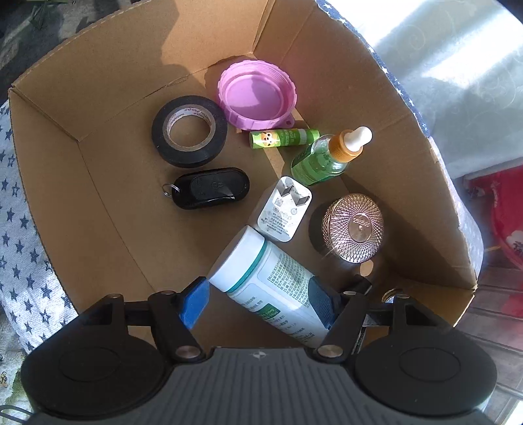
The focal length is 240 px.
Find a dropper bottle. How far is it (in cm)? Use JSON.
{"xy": [327, 157], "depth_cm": 16.1}
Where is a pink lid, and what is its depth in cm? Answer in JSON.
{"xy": [257, 95], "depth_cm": 20.9}
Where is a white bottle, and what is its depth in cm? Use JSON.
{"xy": [257, 275], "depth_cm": 12.7}
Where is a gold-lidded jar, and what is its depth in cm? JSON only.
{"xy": [353, 222], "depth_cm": 18.1}
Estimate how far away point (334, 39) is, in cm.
13.1
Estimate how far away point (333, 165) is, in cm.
16.4
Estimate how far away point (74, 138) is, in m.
0.17
